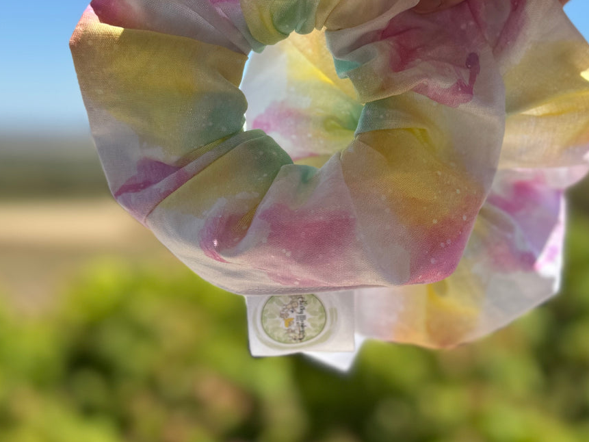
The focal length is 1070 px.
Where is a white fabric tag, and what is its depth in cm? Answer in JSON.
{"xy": [300, 322], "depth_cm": 27.2}
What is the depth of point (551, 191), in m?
0.298
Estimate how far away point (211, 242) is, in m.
0.243
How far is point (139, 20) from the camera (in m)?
0.246
